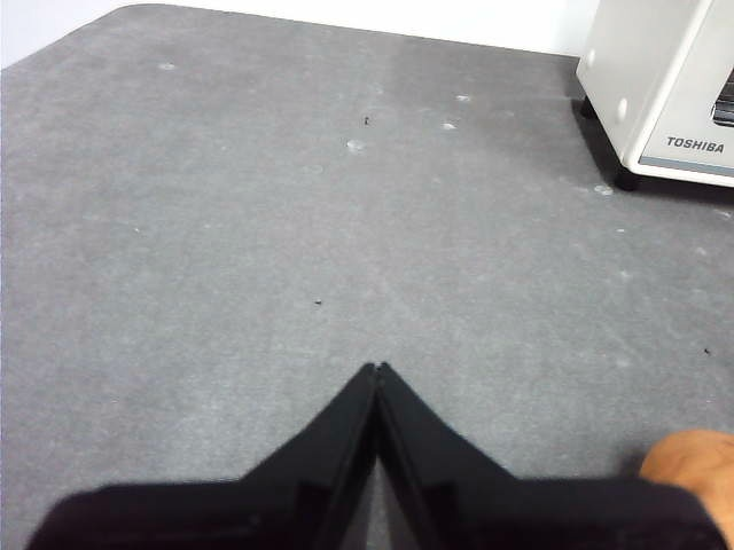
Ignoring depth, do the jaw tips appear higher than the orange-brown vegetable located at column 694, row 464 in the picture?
Yes.
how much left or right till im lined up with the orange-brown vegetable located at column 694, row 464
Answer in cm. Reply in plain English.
To line the gripper up with the orange-brown vegetable located at column 694, row 464, it needs to move 10.9 cm to the right.
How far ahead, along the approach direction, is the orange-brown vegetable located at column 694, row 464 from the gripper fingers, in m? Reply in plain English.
The gripper's remaining advance to be level with the orange-brown vegetable located at column 694, row 464 is 0.041 m.
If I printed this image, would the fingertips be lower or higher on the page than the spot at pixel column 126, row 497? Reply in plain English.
In the image, the fingertips appear higher than the spot at pixel column 126, row 497.
